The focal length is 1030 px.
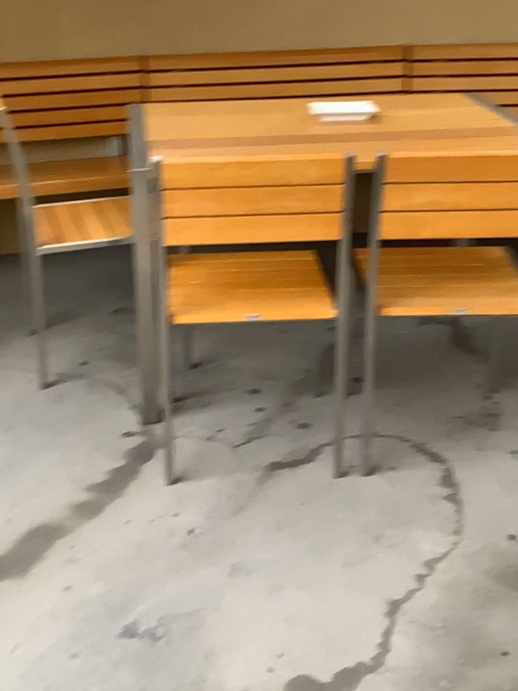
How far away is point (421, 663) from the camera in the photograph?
2014 millimetres

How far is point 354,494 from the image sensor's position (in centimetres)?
257

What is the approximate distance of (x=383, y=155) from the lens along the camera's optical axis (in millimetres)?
2280

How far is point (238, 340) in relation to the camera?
327cm

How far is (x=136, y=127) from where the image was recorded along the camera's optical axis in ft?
8.04

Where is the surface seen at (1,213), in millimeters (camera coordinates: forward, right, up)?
(4012, -1019, 520)

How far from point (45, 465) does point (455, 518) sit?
1052mm

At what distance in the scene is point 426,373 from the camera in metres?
3.21

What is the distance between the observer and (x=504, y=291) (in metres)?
2.66

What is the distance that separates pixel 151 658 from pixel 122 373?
131 cm

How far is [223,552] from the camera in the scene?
234 cm

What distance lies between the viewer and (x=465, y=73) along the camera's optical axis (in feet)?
13.5

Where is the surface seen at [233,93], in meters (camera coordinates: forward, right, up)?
(3.99, -0.10, 0.99)

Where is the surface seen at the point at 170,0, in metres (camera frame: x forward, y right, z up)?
(4.02, -0.35, 1.38)
